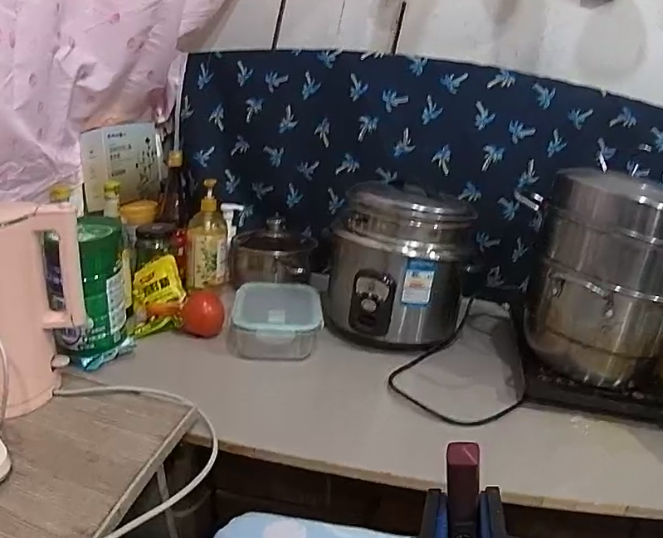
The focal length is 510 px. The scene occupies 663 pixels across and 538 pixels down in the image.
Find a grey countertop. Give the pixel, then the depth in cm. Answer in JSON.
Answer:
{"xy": [329, 403], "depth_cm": 70.2}

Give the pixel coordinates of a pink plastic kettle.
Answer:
(18, 304)

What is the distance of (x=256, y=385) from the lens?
2.408 ft

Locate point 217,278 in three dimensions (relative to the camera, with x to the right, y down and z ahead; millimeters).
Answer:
(-228, 13, 1008)

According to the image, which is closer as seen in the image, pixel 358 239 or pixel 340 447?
pixel 340 447

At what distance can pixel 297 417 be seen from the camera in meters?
0.66

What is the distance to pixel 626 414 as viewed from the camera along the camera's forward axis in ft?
2.25

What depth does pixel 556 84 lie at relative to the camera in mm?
924

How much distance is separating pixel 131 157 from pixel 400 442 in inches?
32.22

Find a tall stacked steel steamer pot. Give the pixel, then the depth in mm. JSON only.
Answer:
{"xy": [616, 279], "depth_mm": 653}

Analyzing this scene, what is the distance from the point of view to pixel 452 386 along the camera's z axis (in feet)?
2.53

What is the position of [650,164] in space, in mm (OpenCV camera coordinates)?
(647, -252, 913)

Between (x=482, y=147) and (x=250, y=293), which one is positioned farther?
(x=482, y=147)

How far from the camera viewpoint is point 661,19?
3.024 ft

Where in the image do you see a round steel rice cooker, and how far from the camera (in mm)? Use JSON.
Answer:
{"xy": [398, 274], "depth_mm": 810}

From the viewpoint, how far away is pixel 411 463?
579mm

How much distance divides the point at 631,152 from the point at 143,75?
102.6 centimetres

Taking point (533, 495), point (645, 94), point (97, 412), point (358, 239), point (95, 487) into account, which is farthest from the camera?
point (645, 94)

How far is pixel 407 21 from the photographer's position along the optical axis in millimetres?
1073

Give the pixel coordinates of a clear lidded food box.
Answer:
[277, 322]

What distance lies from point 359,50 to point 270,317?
2.211ft

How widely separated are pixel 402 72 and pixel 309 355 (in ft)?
1.96
